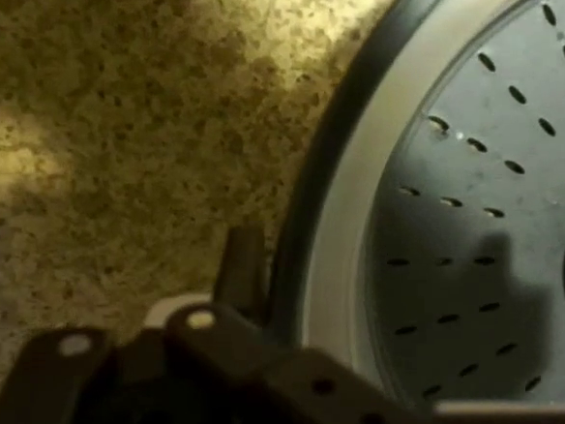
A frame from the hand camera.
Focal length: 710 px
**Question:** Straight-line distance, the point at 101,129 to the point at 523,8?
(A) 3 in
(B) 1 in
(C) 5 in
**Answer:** C

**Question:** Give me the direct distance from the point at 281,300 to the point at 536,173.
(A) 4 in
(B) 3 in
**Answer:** A

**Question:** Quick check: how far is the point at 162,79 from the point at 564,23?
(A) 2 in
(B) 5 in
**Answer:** B

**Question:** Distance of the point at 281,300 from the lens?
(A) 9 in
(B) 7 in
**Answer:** B

